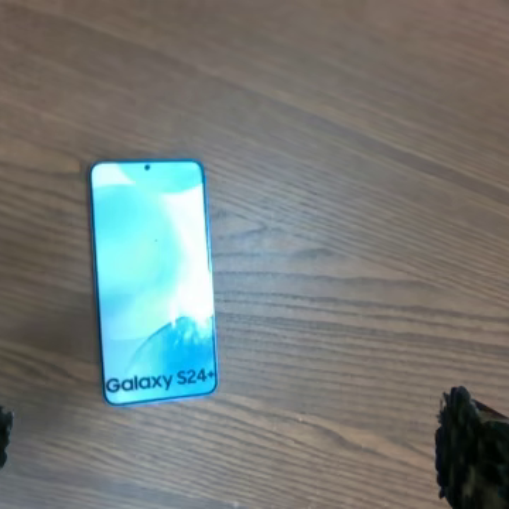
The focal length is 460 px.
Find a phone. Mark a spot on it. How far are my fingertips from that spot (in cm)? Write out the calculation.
Where the fingertips would meet: pixel (223, 417), depth: about 9.5 cm
Phone: pixel (149, 197), depth: about 30.0 cm
Forward = object depth - fingertip depth = 30.0 - 9.5 = 20.5 cm
Right of the fingertips: about -5.0 cm
Down from the fingertips: about -7.2 cm
Distance = sqrt(forward^2 + right^2 + down^2) = sqrt(20.5^2 + (-5.0)^2 + (-7.2)^2) = 22.3 cm
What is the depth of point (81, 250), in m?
0.299
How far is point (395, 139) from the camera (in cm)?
35.1
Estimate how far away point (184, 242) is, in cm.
30.4
